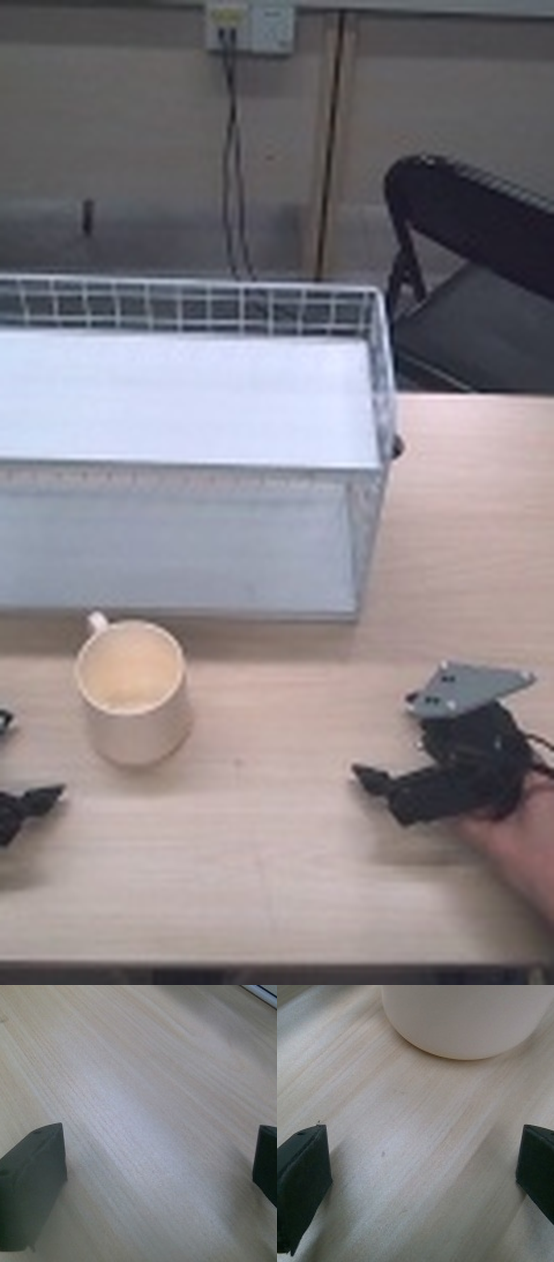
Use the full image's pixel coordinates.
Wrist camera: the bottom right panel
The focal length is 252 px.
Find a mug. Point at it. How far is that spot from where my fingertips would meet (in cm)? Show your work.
Where the fingertips would meet: pixel (419, 1140), depth ≈ 11.4 cm
Mug: pixel (468, 1016), depth ≈ 10.6 cm
Forward = object depth - fingertip depth = 10.6 - 11.4 = -0.8 cm
Right of the fingertips ≈ 2.0 cm
Down from the fingertips ≈ -5.3 cm
Total distance = √(forward² + right² + down²) = √((-0.8)² + 2.0² + (-5.3)²) = 5.7 cm
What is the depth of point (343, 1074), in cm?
13.0
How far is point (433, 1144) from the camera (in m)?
0.113
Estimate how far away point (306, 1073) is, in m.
0.130
